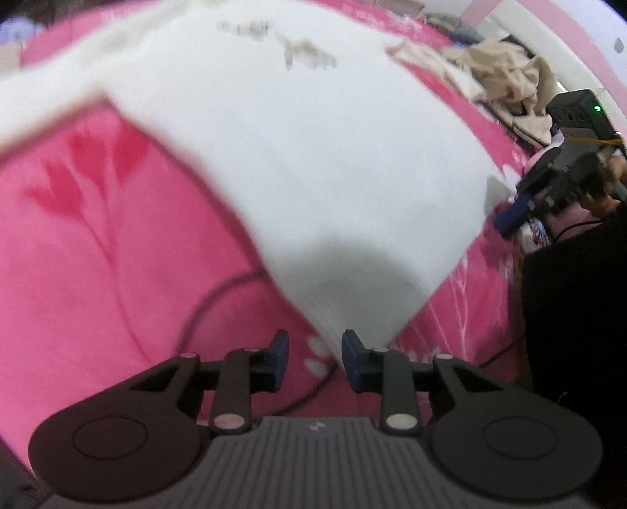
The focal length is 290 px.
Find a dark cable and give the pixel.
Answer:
(204, 305)

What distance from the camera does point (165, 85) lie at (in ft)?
0.70

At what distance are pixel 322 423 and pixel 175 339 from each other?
12.0 centimetres

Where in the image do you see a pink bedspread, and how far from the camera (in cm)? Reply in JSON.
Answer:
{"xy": [90, 251], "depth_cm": 14.4}

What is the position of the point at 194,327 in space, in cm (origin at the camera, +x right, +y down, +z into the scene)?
(-7.1, 3.3, 15.7)

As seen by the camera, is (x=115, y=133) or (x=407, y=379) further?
(x=115, y=133)

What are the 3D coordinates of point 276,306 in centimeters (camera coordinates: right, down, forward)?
(-2.5, 2.3, 18.5)

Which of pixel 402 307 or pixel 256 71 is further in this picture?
pixel 256 71

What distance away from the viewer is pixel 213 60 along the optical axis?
253 mm

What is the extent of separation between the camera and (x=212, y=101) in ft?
0.74

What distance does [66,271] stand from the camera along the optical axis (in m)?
0.13

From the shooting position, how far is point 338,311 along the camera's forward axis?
0.640 ft

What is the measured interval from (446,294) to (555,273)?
141 millimetres

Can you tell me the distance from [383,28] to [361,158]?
65.3 cm

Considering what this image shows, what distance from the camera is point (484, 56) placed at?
0.52 meters

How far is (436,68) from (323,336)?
710 millimetres

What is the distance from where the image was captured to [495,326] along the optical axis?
260 millimetres

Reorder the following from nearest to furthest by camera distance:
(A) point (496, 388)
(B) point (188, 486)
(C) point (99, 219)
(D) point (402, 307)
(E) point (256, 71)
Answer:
(B) point (188, 486)
(A) point (496, 388)
(C) point (99, 219)
(D) point (402, 307)
(E) point (256, 71)

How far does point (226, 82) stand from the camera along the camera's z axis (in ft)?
0.80

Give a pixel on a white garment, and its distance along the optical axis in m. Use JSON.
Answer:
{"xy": [298, 149], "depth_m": 0.235}
